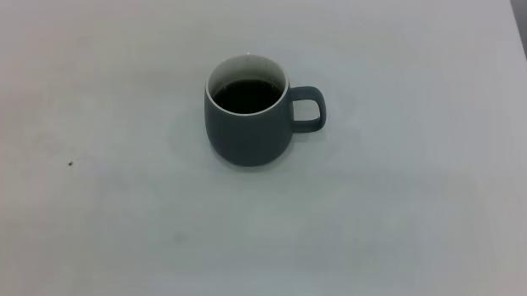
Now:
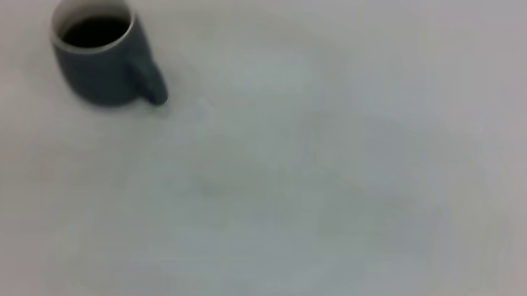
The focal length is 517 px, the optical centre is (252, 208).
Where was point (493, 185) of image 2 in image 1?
[458, 185]
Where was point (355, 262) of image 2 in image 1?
[337, 281]
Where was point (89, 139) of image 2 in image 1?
[54, 204]
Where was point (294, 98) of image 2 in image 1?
hidden
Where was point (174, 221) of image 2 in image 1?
[149, 271]
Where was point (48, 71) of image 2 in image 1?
[4, 145]
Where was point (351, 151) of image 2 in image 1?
[314, 174]
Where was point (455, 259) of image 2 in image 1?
[434, 262]
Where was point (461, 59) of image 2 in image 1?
[404, 73]
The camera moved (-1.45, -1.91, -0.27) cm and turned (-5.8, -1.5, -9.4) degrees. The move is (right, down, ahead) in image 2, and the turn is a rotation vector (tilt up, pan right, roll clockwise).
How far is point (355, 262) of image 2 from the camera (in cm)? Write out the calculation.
Same point in image 1: (337, 281)
Lens distortion: small
Without the rotation = (337, 281) rotated by (5.8, 1.5, 9.4) degrees = (341, 243)
Parallax in y = 243 - 262 = -19 px
Pixels from centre = 243 - 208 = 35 px
Depth = (focal length × move down - pixels from centre × move ahead) / parallax = (517 × (-1.91) - 35 × (-0.27)) / (-19) = (-987.47 - (-9.45)) / (-19) = -978.02 / (-19) = 51.5 cm
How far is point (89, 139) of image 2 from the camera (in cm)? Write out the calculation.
Same point in image 1: (54, 204)
Lens distortion: small
Without the rotation = (54, 204) rotated by (5.8, 1.5, 9.4) degrees = (75, 121)
Parallax in y = 121 - 139 = -18 px
Pixels from centre = 121 - 208 = -87 px
Depth = (focal length × move down - pixels from centre × move ahead) / parallax = (517 × (-1.91) - (-87) × (-0.27)) / (-18) = (-987.47 - 23.49) / (-18) = -1010.96 / (-18) = 56.2 cm
